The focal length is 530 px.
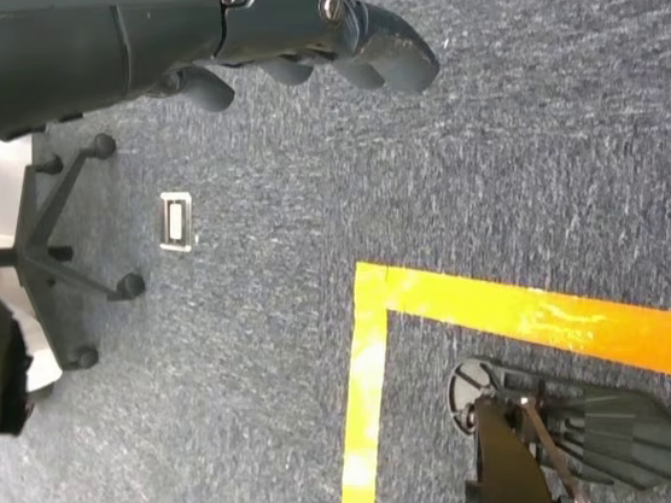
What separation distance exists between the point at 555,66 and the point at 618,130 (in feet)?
0.22

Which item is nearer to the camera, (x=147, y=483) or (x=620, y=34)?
(x=620, y=34)

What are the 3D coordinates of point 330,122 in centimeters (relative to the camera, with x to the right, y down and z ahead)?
(-0.6, -12.4, 50.7)

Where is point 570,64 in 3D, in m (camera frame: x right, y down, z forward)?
(0.170, -0.136, 0.394)

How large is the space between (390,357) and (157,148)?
394 mm

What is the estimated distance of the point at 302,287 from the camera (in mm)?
539

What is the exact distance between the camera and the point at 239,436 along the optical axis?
0.61 metres

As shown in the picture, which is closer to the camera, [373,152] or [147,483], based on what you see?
[373,152]

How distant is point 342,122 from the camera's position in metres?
0.50

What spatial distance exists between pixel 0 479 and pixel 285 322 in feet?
3.34

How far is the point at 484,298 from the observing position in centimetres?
43.2

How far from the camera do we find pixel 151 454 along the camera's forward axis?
28.66 inches

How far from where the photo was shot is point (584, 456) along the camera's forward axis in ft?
1.24

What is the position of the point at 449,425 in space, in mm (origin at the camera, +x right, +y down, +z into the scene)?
(97, 150, 456)

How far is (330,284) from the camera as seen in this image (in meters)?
0.52

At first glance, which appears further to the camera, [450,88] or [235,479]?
[235,479]

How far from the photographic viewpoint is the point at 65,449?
2.901 feet

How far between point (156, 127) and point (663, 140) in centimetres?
53.3

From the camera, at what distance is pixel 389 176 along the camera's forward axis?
480mm

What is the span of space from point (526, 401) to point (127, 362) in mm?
565

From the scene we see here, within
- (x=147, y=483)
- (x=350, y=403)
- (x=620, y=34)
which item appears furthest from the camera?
(x=147, y=483)

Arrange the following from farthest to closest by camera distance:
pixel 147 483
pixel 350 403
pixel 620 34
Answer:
pixel 147 483 → pixel 350 403 → pixel 620 34

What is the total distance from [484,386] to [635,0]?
297 millimetres
